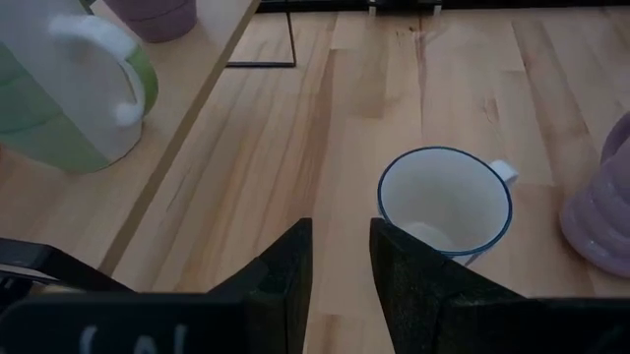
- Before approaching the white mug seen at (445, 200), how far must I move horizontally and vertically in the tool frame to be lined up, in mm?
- You'd move 94mm right and 49mm down.
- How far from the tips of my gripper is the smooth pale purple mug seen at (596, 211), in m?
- About 0.252m straight-line.
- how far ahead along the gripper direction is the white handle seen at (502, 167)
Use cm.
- 12.8cm along the approach axis.
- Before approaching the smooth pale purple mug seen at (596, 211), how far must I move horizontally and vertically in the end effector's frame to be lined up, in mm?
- You'd move 209mm right and 53mm down.
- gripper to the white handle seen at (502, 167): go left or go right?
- Easy: right.
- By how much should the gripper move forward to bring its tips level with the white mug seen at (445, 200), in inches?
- Roughly 5.6in.
